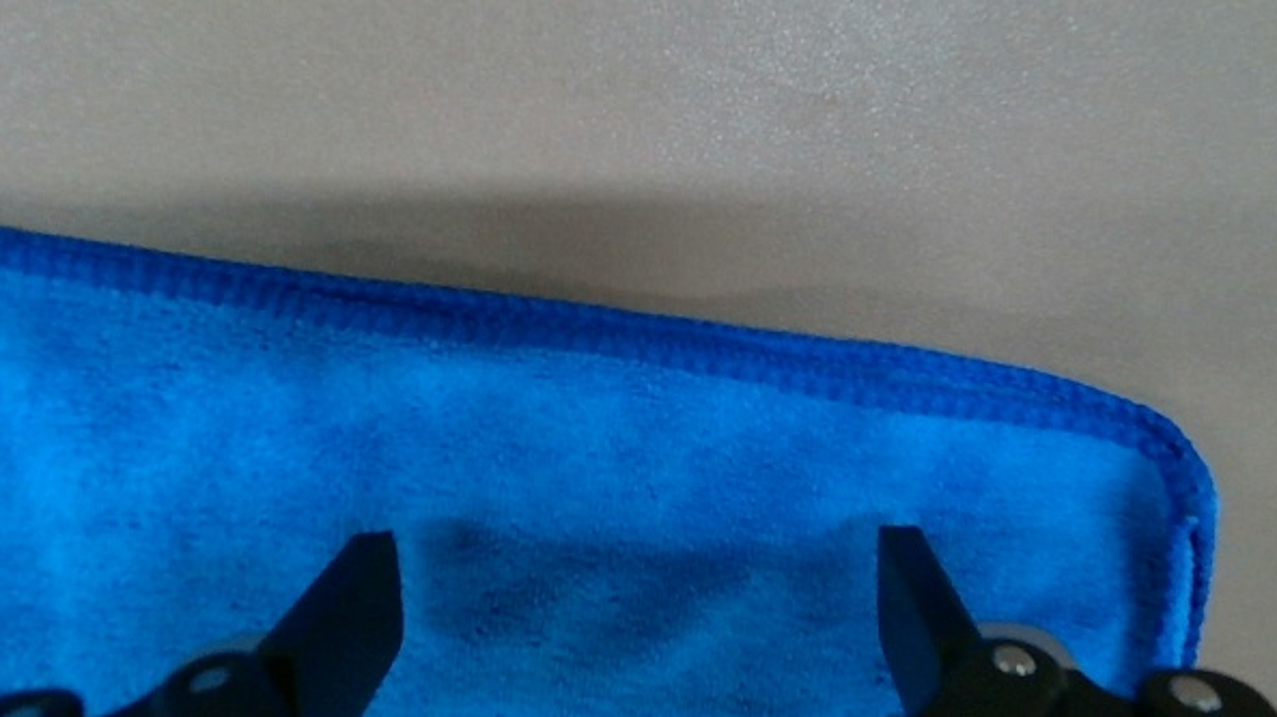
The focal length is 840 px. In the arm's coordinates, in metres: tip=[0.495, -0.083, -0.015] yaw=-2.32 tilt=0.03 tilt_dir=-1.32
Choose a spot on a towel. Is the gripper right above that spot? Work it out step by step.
Towel: pixel (647, 479)
Going straight down, the gripper lands at: (639, 547)
Gap right in the picture ≈ 0.003 m
Gap up in the picture ≈ 0.019 m
Picture right, in the arm's axes = (cos(yaw), sin(yaw)) = (cos(-2.32), sin(-2.32)) = (-0.681, -0.732)
Picture up, in the arm's axes = (-sin(yaw), cos(yaw)) = (0.732, -0.681)
Move = gap right × picture right + gap up × picture up = 0.003 × (-0.681, -0.732) + 0.019 × (0.732, -0.681) = (0.012, -0.015) m
New position = tip + move = (0.495, -0.083) + (0.012, -0.015) = (0.507, -0.098) m
Length of the move = √(0.012² + (-0.015)²) = 0.019 m
Lined up (within 0.02 m)? 0.019 < 0.02, so yes
